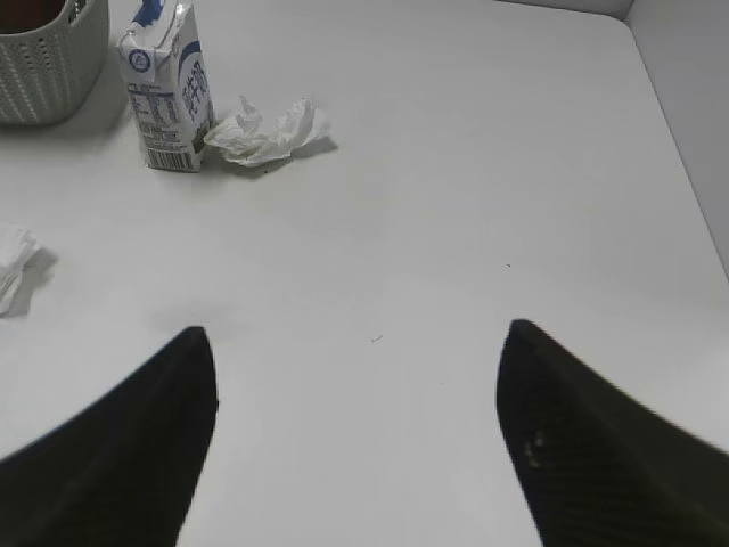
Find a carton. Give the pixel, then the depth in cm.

(169, 97), 37.8cm

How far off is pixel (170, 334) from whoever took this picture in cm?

roughly 34.8cm

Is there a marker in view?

nope

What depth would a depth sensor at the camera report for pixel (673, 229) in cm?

roughly 44.6cm

